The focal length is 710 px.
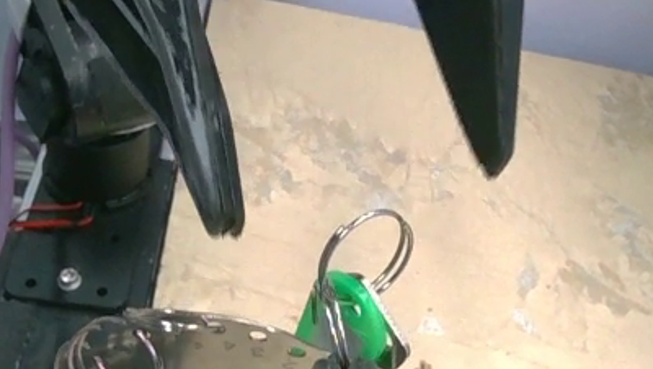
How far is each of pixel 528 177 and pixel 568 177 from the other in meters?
0.04

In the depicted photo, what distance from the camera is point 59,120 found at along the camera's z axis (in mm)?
377

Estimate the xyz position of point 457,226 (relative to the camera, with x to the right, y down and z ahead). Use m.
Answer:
(0.100, 0.032, 0.532)

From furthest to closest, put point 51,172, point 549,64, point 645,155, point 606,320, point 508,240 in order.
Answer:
point 549,64 → point 645,155 → point 508,240 → point 606,320 → point 51,172

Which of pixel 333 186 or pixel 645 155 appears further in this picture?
pixel 645 155

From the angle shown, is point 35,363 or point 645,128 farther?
point 645,128

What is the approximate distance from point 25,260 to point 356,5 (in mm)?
414

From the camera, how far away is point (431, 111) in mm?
616

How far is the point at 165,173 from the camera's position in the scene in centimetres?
50.0

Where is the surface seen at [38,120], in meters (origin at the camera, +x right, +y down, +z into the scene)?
(-0.156, -0.035, 0.393)

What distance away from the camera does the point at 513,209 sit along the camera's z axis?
0.56 m

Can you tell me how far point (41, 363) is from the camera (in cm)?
39.2

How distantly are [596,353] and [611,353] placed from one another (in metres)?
0.01

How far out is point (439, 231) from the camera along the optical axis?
525 mm

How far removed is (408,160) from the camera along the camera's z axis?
0.57 metres

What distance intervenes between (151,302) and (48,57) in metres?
0.16

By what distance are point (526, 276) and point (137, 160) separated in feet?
0.93

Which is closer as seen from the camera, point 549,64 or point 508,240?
point 508,240

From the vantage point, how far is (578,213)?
1.869ft

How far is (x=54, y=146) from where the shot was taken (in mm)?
424

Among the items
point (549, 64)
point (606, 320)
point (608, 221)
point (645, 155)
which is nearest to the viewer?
point (606, 320)

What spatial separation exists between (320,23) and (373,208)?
0.738 ft

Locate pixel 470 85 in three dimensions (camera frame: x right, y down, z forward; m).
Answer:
(0.034, -0.023, 0.166)
